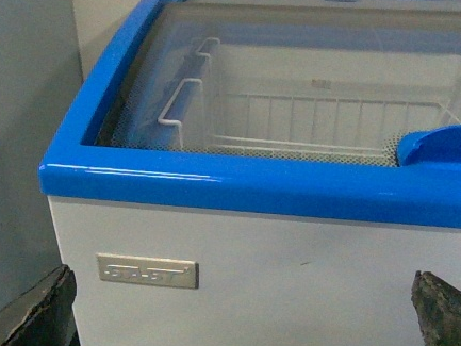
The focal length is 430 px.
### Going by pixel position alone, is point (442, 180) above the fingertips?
yes

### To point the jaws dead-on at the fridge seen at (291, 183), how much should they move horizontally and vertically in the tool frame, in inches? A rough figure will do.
2 to the right and 2 down

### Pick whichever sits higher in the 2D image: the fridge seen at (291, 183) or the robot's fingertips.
the fridge seen at (291, 183)

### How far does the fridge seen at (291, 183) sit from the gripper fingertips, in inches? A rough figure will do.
6

